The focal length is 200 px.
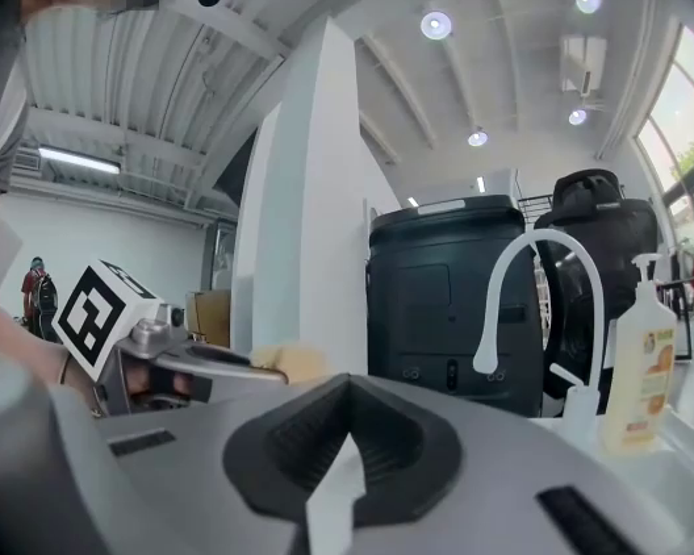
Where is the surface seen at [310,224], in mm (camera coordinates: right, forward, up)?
(-80, 429, 118)

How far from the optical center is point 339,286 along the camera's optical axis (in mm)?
487

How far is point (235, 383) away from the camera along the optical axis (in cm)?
12.9

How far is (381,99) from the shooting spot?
10.575ft

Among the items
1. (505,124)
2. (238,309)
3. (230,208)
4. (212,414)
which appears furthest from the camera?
(505,124)

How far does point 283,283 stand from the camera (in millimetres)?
425

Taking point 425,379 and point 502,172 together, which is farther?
point 502,172

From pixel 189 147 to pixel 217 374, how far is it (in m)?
3.050

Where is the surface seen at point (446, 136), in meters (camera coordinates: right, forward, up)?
(2.455, 4.061, 3.564)

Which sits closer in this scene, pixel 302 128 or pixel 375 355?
pixel 302 128

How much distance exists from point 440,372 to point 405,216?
45.4 centimetres

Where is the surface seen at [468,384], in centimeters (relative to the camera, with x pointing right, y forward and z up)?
(32.4, 44.1, -28.7)

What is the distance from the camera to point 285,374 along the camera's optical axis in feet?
0.523

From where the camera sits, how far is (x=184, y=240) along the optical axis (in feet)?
9.951

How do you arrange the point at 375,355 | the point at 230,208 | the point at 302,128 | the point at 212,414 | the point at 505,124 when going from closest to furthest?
the point at 212,414
the point at 302,128
the point at 375,355
the point at 230,208
the point at 505,124

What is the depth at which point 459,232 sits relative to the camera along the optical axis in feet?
1.708

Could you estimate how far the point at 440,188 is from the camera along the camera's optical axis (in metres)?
5.078

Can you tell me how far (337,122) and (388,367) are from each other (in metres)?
0.798

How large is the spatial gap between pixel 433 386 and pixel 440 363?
0.069 m

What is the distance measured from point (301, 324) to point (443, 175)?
19.540ft

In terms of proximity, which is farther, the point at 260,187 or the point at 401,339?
the point at 260,187

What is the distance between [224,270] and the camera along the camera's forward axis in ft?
6.317

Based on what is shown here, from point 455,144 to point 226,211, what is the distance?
5502mm
